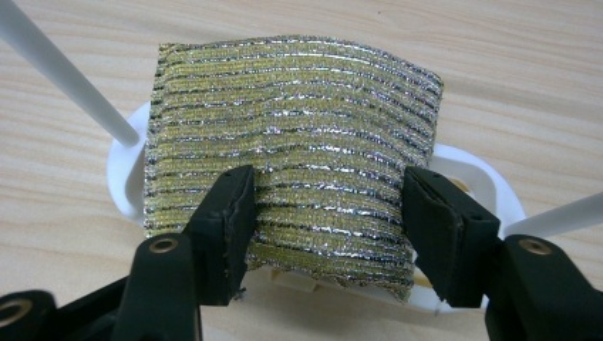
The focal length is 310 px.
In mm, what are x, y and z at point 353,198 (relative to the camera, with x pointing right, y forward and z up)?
(15, 86, -8)

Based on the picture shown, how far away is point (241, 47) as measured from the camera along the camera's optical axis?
4.05 inches

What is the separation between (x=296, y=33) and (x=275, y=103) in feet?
0.37

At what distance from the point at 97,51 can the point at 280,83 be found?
0.484 feet

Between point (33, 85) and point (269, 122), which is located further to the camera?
point (33, 85)

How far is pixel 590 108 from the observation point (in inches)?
6.89

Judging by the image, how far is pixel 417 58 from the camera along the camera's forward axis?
185mm

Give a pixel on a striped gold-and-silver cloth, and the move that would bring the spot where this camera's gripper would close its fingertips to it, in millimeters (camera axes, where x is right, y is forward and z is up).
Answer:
[292,142], offset (-11, -21, 15)

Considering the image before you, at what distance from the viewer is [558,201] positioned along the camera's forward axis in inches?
6.00

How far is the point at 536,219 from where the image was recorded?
0.336 ft

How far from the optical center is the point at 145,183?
0.11m

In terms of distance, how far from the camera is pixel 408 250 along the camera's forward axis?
0.299 ft

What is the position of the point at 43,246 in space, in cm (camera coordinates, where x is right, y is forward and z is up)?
(-11.5, 13.7, -3.4)

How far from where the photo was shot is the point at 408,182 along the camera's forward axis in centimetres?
9.0

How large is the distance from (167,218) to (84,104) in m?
0.04

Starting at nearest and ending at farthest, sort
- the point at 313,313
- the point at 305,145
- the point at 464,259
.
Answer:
1. the point at 464,259
2. the point at 305,145
3. the point at 313,313

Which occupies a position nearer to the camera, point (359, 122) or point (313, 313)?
point (359, 122)

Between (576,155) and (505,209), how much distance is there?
0.08 meters
